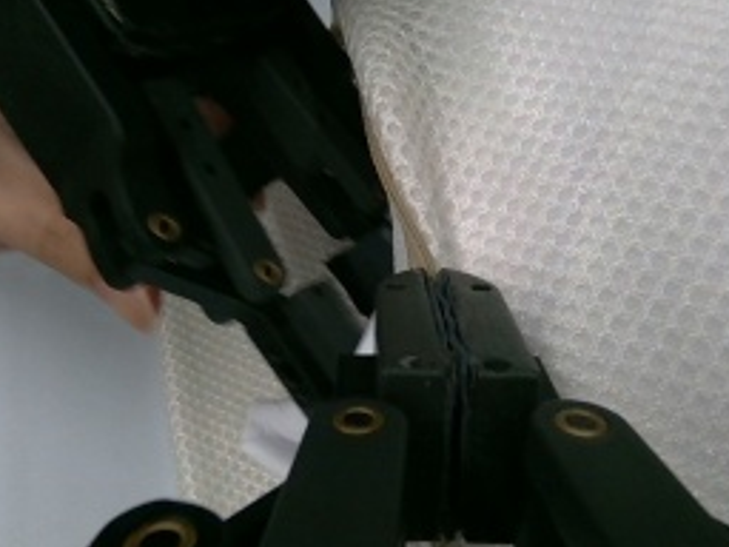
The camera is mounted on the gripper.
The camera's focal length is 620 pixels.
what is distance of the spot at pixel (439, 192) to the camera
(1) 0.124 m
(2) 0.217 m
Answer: (1) 0.124 m
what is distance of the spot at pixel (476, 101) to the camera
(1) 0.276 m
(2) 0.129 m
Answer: (2) 0.129 m
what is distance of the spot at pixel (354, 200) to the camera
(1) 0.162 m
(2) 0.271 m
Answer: (1) 0.162 m
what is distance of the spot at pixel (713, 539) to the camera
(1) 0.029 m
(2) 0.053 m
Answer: (2) 0.053 m
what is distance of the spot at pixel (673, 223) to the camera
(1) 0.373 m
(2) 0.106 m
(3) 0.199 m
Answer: (2) 0.106 m
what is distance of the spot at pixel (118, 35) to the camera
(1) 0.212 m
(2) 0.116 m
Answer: (2) 0.116 m
